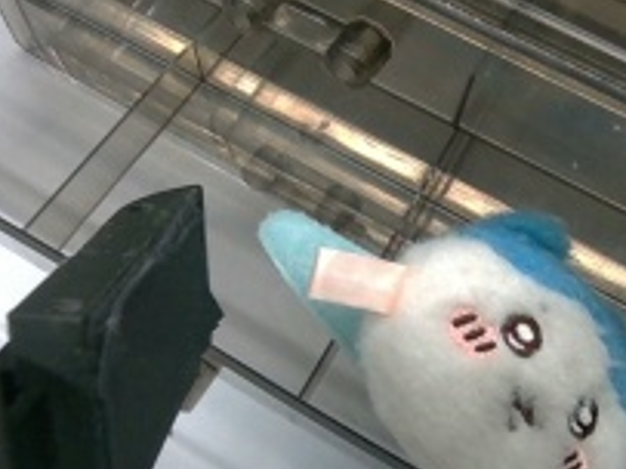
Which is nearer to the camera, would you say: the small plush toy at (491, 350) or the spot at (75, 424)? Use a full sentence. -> Between the small plush toy at (491, 350) and the spot at (75, 424), the lens is nearest to the spot at (75, 424).
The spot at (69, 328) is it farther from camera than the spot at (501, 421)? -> no
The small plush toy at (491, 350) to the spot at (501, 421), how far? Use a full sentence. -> A string stretched from the small plush toy at (491, 350) to the spot at (501, 421) would measure 13 millimeters.
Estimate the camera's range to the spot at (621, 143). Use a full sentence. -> The distance from the camera to the spot at (621, 143) comes out to 120 millimeters.
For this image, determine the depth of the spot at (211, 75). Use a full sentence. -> Measured from the camera, the spot at (211, 75) is 230 millimeters away.
